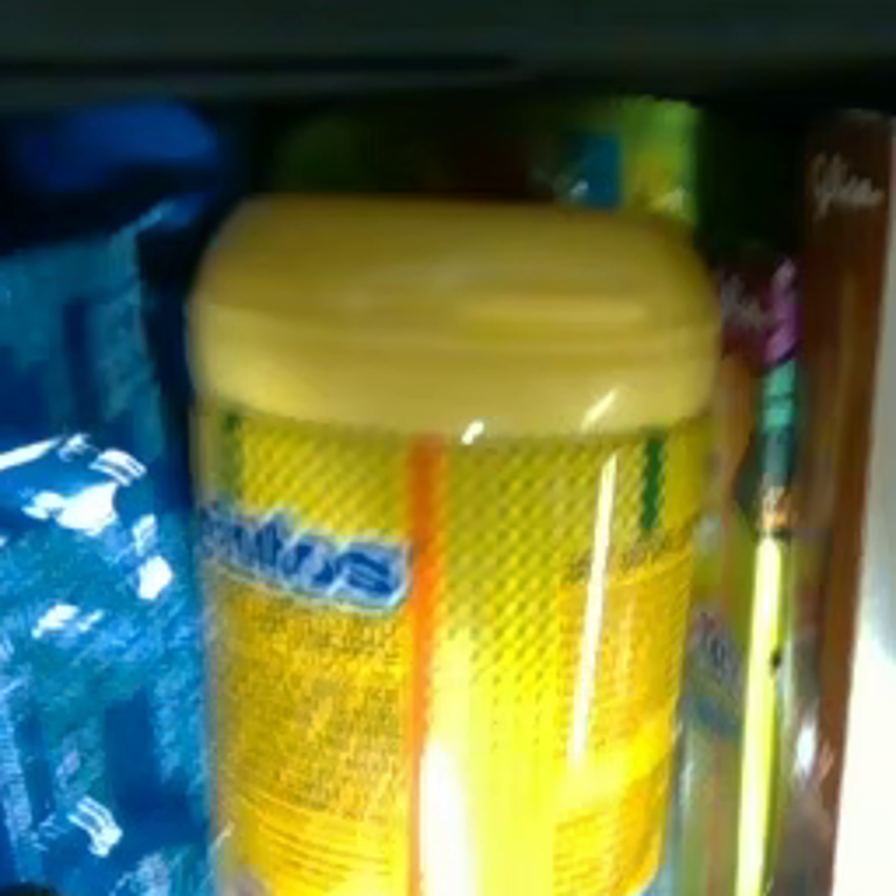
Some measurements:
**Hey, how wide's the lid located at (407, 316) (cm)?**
2.1 cm.

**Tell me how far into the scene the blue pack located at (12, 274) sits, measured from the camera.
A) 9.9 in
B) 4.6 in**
B) 4.6 in

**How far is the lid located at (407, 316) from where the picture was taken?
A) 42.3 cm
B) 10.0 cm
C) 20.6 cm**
B) 10.0 cm

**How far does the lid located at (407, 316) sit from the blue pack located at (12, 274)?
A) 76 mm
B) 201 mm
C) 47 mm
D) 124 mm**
C) 47 mm

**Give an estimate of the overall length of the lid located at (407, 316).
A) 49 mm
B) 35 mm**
A) 49 mm

